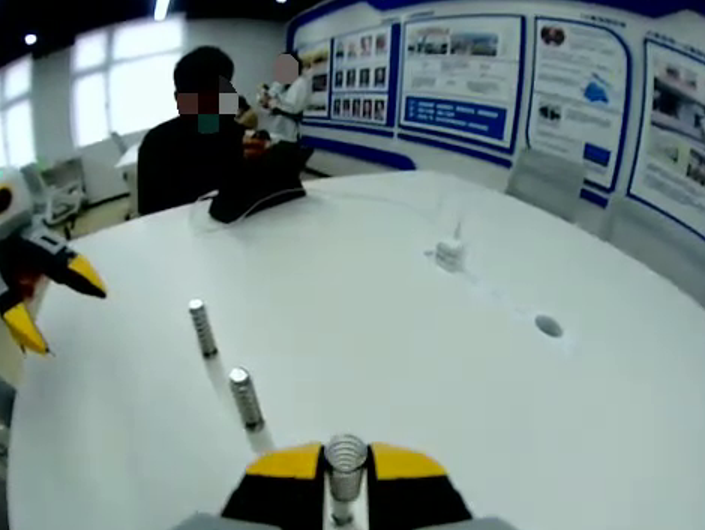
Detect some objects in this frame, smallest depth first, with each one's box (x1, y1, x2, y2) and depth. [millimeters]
white power adapter: [435, 222, 465, 273]; 412 mm
gray chair: [506, 149, 585, 222]; 1442 mm

